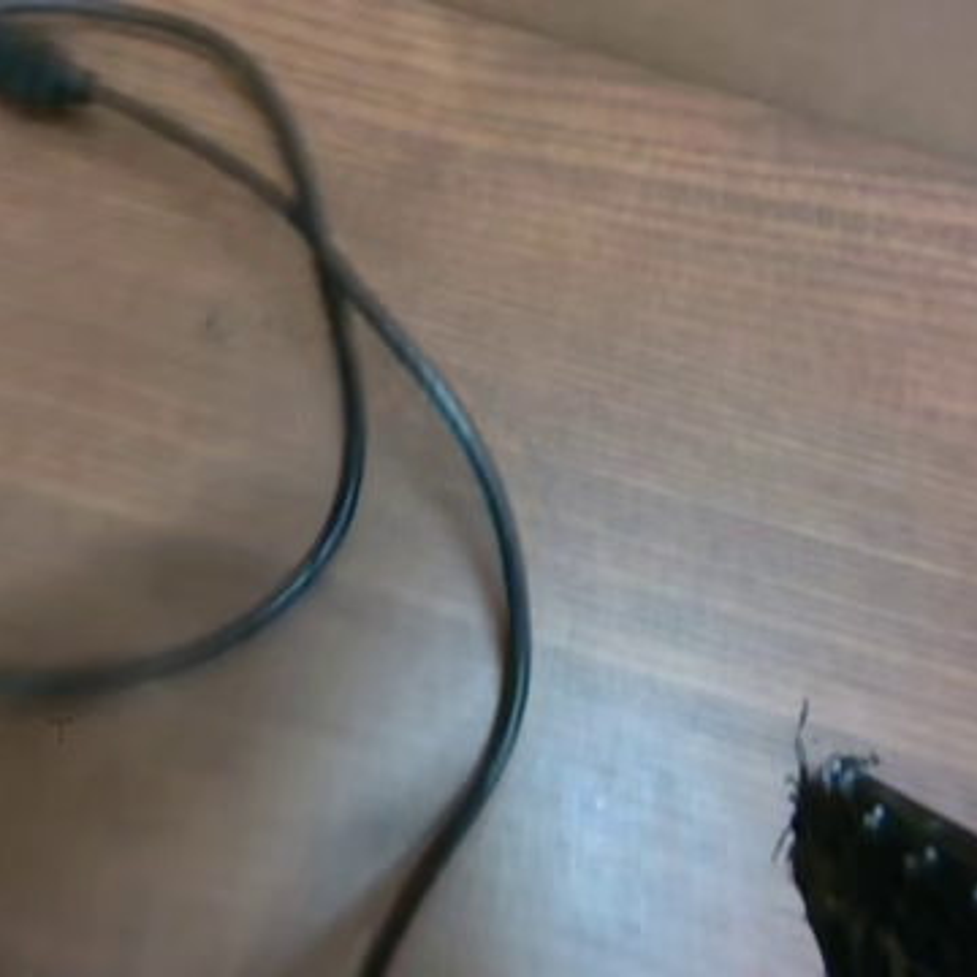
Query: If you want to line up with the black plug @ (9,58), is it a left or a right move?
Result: left
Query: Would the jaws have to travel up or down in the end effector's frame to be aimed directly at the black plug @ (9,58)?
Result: up
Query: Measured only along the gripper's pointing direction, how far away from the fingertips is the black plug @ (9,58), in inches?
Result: 7.2 inches
